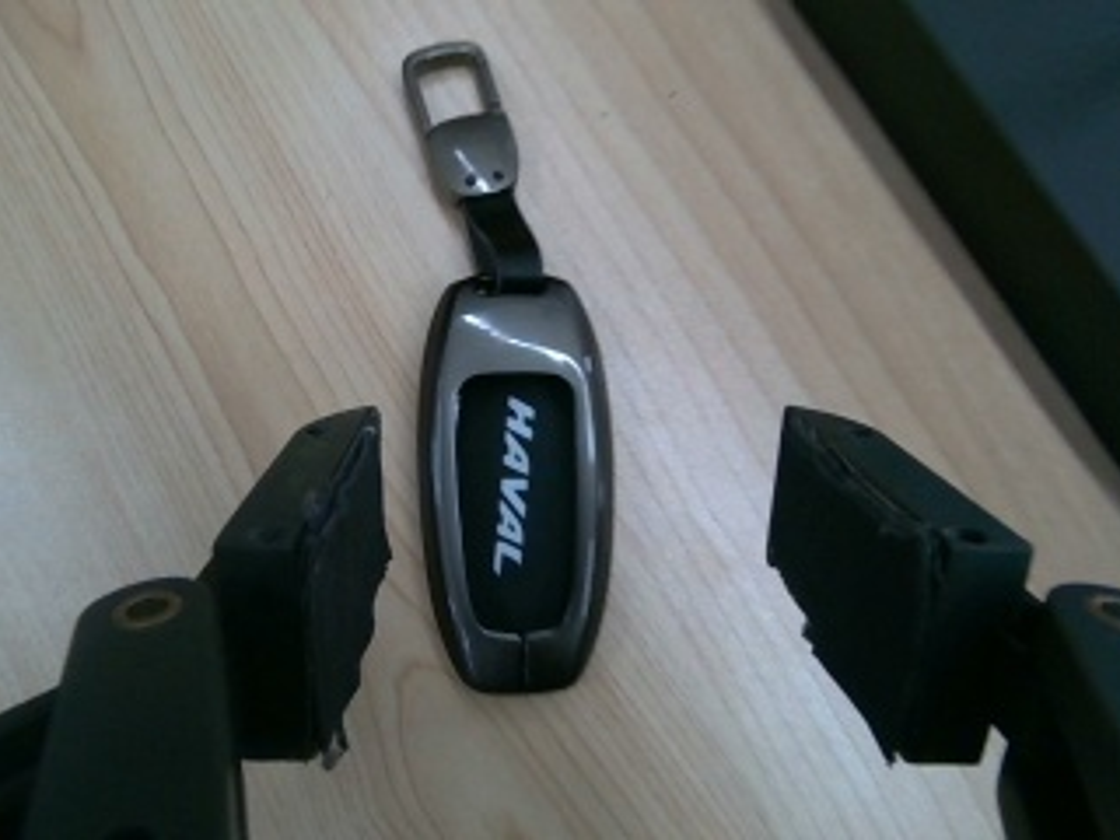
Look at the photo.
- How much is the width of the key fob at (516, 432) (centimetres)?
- Somewhere near 4.0 centimetres.
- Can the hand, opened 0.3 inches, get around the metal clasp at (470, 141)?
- no
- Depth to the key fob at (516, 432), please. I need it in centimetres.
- It's 16.2 centimetres away.
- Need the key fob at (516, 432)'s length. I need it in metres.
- My estimate is 0.083 metres.
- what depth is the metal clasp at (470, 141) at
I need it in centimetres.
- 18.1 centimetres.
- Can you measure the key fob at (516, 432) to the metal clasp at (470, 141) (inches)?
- It comes to 2.8 inches.
